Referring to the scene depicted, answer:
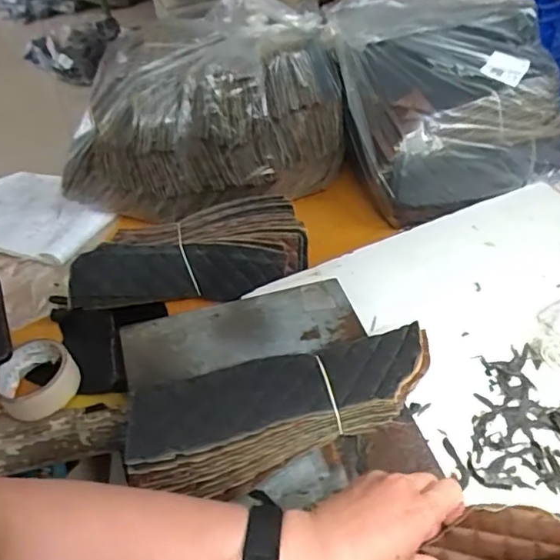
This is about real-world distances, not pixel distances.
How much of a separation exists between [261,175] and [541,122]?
38.0 centimetres

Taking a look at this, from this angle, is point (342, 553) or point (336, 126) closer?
point (342, 553)

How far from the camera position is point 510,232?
68.9cm

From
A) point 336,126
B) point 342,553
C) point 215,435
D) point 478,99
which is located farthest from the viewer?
point 336,126

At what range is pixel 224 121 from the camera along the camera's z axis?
0.707 metres

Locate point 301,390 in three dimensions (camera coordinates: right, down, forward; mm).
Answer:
(19, 95, 478)

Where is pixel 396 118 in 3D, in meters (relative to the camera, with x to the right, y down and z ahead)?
(0.148, -0.205, 0.698)

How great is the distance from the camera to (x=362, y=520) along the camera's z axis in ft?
1.173

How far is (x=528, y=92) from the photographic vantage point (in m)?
0.711

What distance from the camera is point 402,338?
508 mm

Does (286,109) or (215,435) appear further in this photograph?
(286,109)

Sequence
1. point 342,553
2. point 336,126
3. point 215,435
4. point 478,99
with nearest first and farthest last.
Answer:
point 342,553, point 215,435, point 478,99, point 336,126

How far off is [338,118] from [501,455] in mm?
479

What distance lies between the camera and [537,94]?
28.07 inches

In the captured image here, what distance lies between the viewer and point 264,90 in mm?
705

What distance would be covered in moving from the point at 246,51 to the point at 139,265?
0.325 metres

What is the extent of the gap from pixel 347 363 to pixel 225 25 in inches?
22.57

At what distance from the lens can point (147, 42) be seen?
814 mm

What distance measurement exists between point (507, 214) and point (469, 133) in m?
0.115

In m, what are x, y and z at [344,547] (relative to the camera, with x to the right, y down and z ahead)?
(0.040, 0.167, 0.350)

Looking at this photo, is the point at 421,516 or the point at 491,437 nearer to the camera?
the point at 421,516

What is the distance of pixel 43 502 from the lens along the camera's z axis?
34.0 cm

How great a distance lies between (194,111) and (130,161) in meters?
0.116
